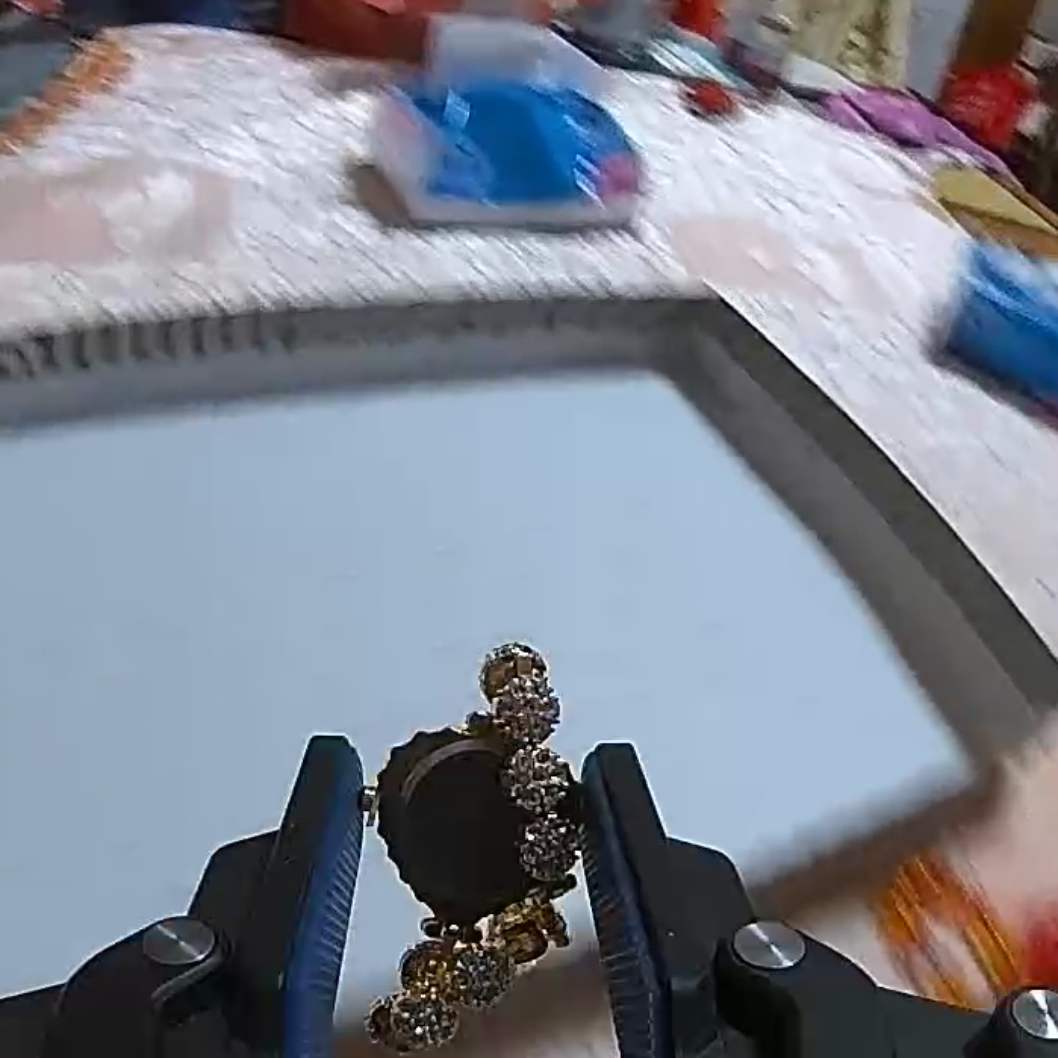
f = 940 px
Ranking the white tray at 112,568 and the dark round disc at 448,821 by distance from the camera, which comes out farther? Format: JSON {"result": "white tray"}
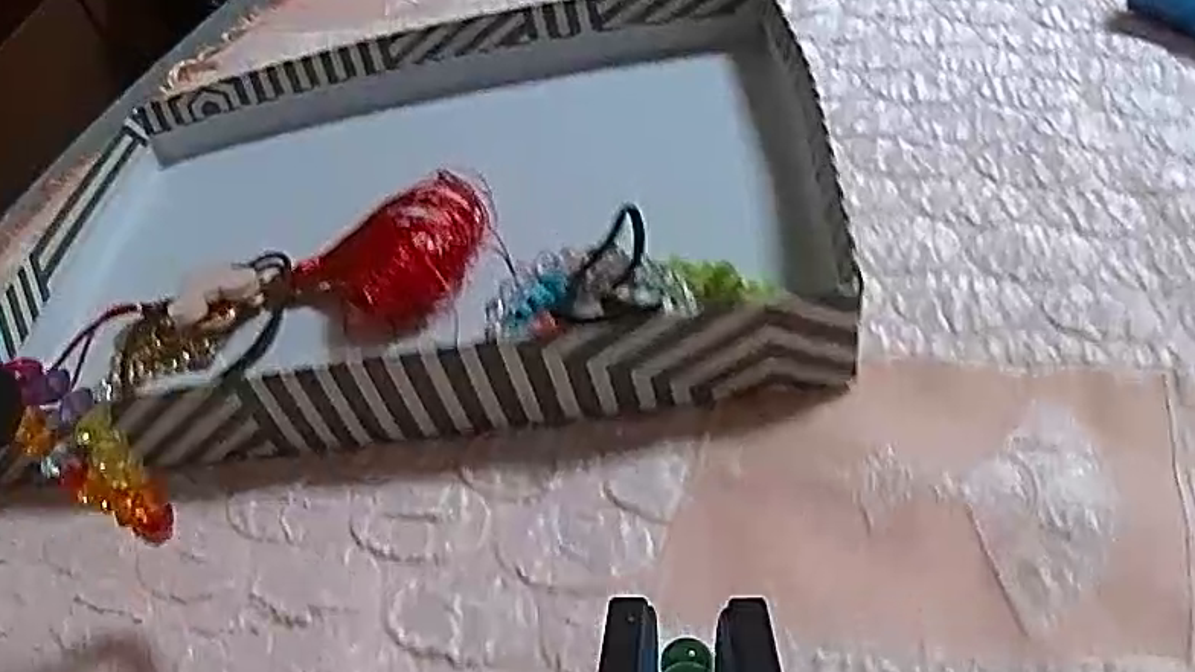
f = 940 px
Ranking the tray at 675,95 and the striped shallow box at 244,412 by distance from the camera, which comes out farther? Format: JSON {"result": "tray"}
